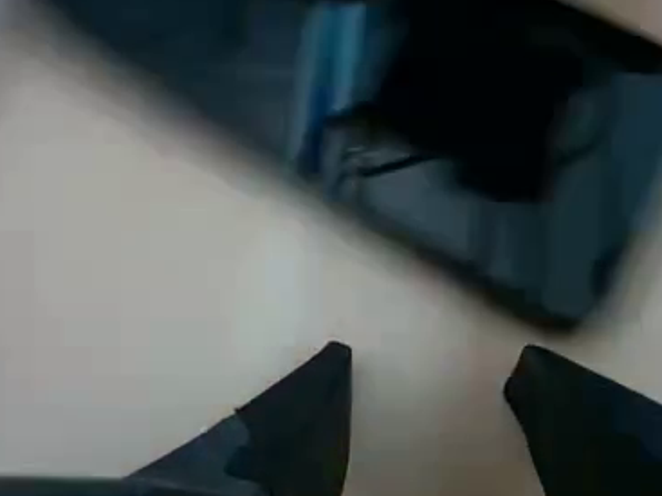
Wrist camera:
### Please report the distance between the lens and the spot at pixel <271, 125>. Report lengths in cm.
13.1 cm

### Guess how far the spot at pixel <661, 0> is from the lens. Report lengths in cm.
13.9 cm

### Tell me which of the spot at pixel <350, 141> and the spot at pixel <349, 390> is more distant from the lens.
the spot at pixel <350, 141>

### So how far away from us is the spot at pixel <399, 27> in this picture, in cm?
13.6 cm

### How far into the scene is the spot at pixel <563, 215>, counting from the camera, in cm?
11.9 cm

